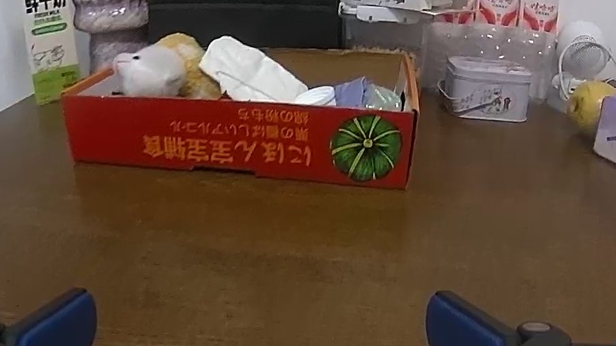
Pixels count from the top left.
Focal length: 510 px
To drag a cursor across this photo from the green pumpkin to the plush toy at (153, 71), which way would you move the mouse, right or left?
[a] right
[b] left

b

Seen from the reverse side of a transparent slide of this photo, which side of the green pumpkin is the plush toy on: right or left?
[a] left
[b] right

b

